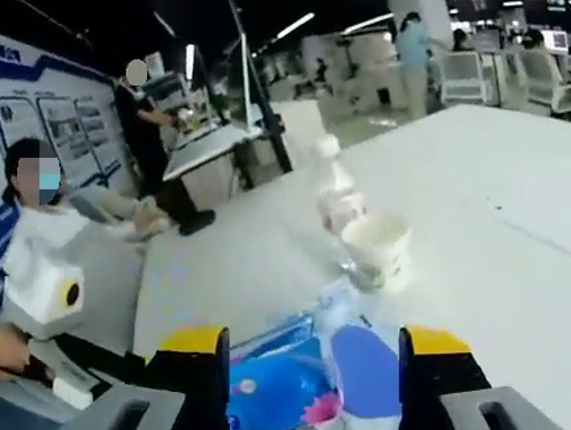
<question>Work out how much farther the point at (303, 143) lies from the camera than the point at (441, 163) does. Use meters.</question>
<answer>1.65m.</answer>
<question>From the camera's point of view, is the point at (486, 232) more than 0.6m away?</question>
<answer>Nope.</answer>
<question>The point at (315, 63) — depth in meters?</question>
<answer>4.59m.</answer>
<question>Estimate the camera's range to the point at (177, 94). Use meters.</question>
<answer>4.11m.</answer>
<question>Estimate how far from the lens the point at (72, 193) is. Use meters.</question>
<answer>1.22m.</answer>
